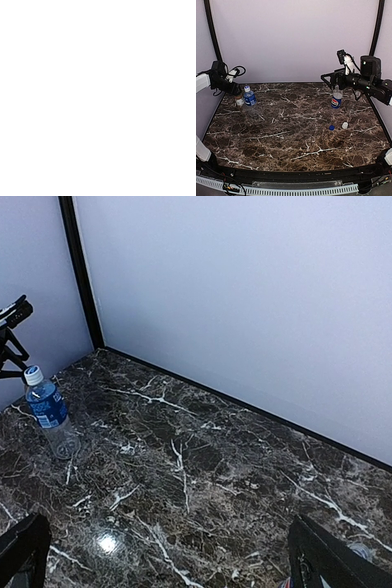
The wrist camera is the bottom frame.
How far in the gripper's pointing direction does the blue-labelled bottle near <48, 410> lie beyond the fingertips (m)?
0.351 meters.
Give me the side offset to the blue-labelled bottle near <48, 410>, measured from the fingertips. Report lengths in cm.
Left 21.6 centimeters.
